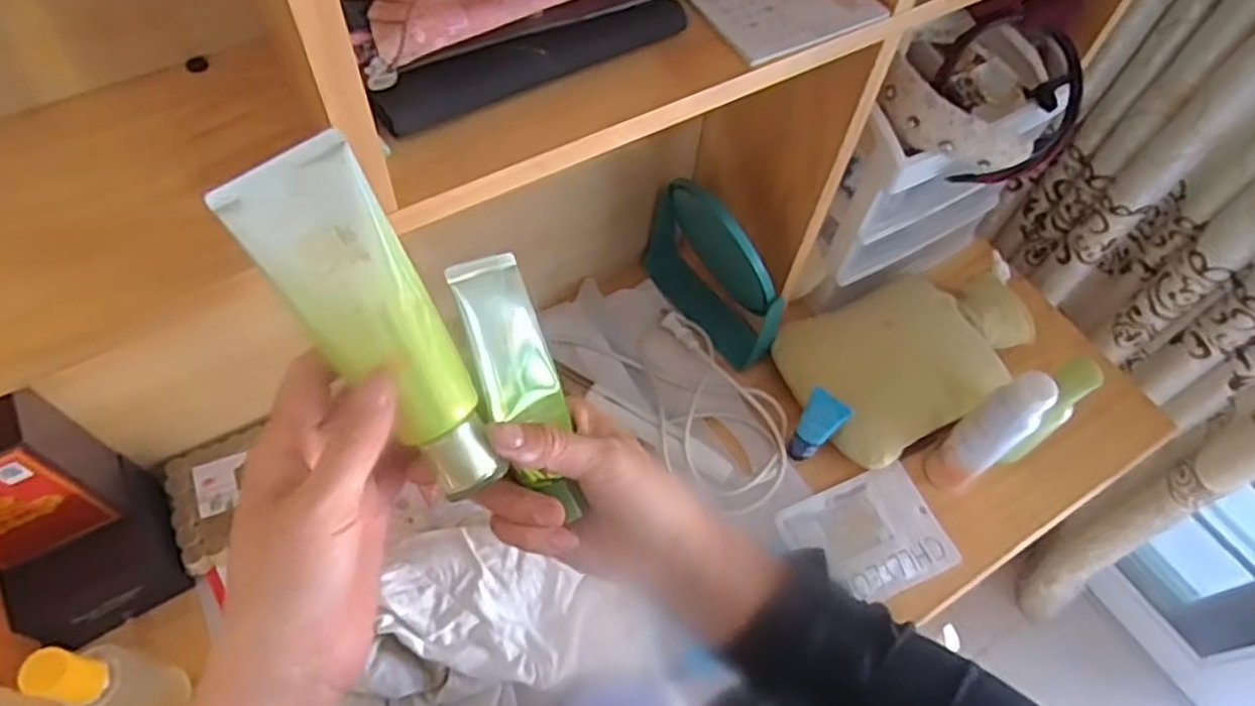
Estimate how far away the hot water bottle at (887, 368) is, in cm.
74.6
